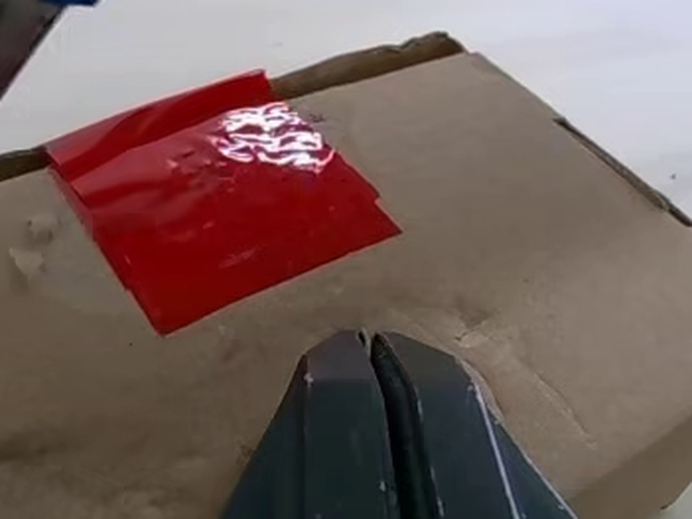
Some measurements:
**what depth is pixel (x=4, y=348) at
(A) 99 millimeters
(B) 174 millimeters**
A

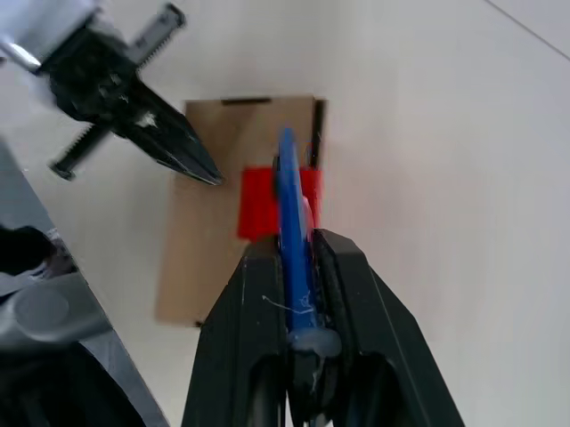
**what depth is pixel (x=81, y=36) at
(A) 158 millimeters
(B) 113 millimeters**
A

